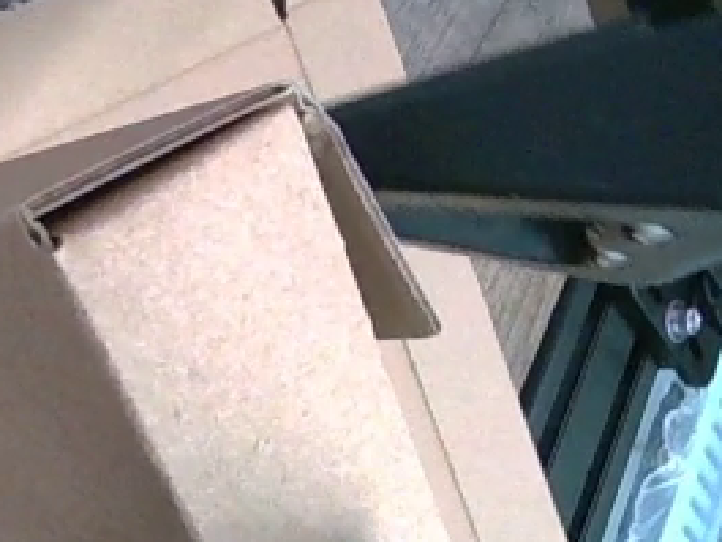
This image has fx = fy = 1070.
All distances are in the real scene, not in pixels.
Euclidean distance the spot at (589, 102) to the spot at (132, 311) - 0.051m.
line length the spot at (598, 396) to the spot at (186, 537) - 0.303m.
d(the spot at (668, 453), the spot at (53, 107)) - 0.269m.
